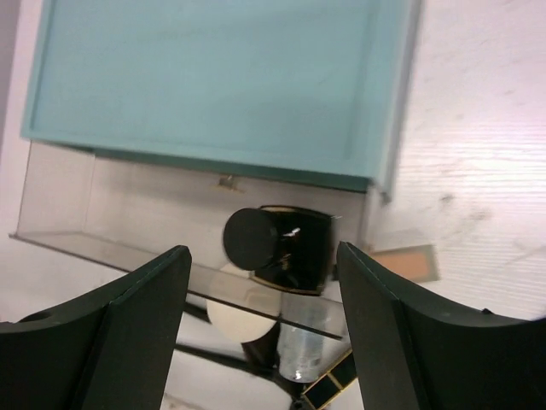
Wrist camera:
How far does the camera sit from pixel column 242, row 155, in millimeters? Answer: ~222 millimeters.
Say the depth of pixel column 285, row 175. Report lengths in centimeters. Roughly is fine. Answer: ~29 centimeters.
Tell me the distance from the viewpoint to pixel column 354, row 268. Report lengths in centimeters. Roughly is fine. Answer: ~12 centimeters.
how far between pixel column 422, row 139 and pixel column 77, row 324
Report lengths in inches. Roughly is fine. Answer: ~13 inches.
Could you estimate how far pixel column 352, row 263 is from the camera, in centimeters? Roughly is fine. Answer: ~12 centimeters.
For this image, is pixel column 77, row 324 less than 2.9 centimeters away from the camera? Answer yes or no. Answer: No.
